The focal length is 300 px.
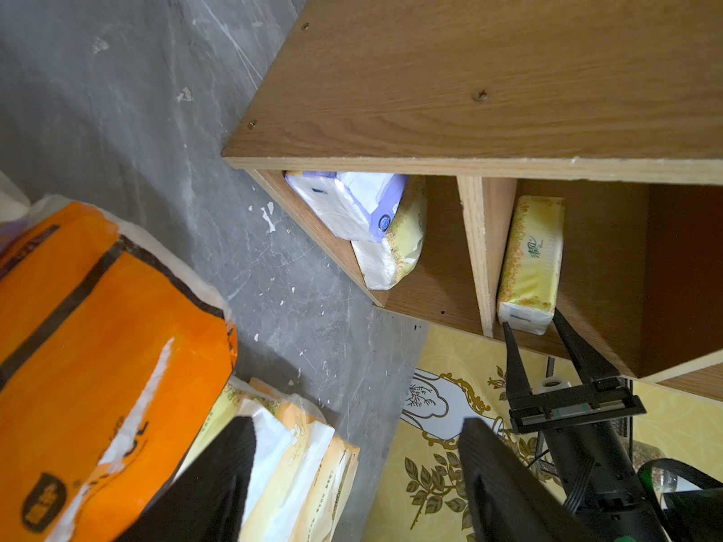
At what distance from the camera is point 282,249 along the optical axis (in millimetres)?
280

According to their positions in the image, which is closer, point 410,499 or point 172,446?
point 172,446

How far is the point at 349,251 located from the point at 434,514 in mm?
610

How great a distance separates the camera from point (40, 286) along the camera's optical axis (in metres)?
0.092

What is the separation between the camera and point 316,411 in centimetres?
29.8

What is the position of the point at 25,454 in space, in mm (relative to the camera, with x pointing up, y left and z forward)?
(-48, 95, 83)

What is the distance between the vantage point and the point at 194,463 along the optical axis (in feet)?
0.239

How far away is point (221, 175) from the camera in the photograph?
212 mm

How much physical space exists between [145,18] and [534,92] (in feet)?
0.659

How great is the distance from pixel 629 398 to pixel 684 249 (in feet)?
0.483

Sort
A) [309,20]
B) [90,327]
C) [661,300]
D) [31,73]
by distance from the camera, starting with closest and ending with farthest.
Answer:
[90,327], [31,73], [309,20], [661,300]

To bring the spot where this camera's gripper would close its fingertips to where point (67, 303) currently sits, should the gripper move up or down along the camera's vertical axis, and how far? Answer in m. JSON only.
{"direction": "up", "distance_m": 0.038}

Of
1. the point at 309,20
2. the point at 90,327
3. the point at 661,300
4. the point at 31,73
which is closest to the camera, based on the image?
the point at 90,327

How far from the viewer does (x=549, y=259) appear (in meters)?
0.315

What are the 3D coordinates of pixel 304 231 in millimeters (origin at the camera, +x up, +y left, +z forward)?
(37, 58, 303)

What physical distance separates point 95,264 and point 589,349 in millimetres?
370

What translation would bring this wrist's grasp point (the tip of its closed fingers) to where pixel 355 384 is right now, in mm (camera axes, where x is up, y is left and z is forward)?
(-113, 6, 371)

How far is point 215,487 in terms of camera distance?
0.078 metres

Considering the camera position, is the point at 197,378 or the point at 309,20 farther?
the point at 309,20

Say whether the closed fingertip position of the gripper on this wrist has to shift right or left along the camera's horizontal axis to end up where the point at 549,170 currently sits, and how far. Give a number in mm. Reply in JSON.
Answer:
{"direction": "right", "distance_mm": 74}

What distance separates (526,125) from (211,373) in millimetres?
171

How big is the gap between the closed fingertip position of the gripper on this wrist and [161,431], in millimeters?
85

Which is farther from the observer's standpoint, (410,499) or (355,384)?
(410,499)

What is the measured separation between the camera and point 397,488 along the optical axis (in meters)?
0.695

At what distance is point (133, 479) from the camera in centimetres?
11.9

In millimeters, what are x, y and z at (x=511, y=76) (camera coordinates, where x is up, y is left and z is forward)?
(80, -65, 133)

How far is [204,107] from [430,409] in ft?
2.477
